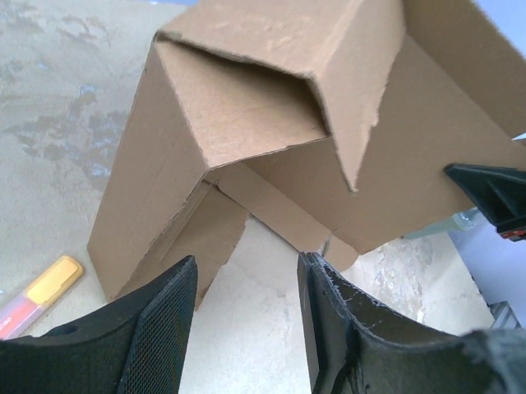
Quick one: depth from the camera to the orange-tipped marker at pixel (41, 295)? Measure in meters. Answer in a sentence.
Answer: Seen from the camera, the orange-tipped marker at pixel (41, 295) lies at a depth of 0.285 m.
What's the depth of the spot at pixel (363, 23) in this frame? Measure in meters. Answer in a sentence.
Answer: The camera is separated from the spot at pixel (363, 23) by 0.174 m.
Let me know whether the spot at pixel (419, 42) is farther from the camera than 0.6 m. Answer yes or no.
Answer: no
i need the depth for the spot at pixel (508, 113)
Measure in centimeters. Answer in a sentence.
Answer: From the viewpoint of this photo, the spot at pixel (508, 113) is 27.2 cm away.
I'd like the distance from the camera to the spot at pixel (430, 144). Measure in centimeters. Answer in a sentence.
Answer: The depth of the spot at pixel (430, 144) is 32.9 cm.
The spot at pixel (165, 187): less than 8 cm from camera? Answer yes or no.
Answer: no
